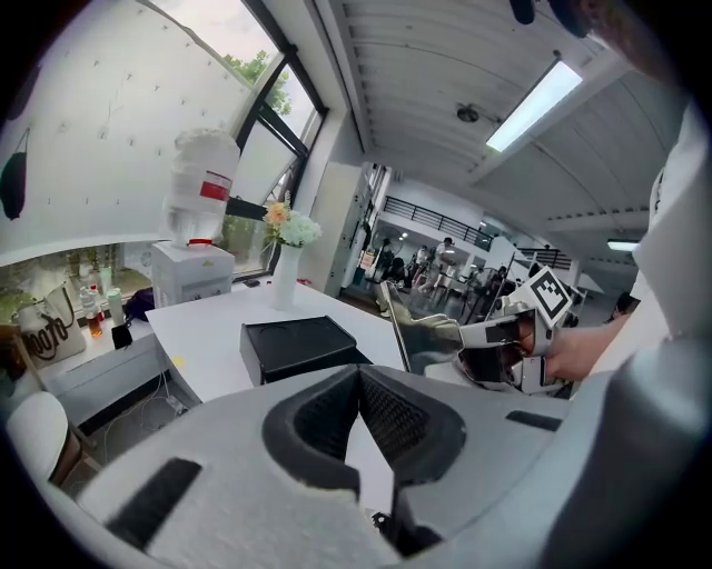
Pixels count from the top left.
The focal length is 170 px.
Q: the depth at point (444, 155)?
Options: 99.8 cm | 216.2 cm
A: 216.2 cm
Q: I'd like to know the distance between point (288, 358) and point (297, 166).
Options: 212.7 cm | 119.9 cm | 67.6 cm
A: 212.7 cm
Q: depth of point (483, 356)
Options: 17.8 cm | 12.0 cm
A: 17.8 cm
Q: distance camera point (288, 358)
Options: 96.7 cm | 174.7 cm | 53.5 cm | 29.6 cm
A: 29.6 cm
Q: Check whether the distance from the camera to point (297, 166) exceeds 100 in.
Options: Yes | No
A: No
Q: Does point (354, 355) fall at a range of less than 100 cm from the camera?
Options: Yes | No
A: Yes
